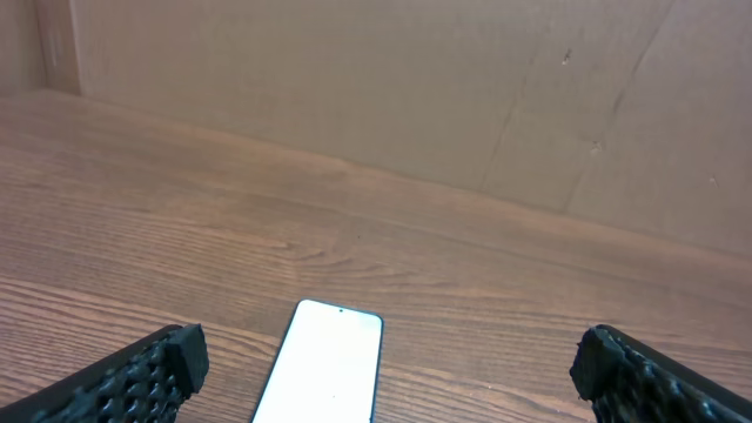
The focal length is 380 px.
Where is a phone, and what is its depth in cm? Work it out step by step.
Position in the image: (320, 389)
Edges: (277, 360), (377, 372)
Size in pixels = √((377 - 277)² + (372 - 360)²) = 101 px
Real size ≈ 7.3 cm
Depth = focal length × real size / size in pixels = 380 × 7.3 / 101 = 27.5 cm
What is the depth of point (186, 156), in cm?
51.0
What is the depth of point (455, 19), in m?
0.516
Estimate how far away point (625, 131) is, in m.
0.568
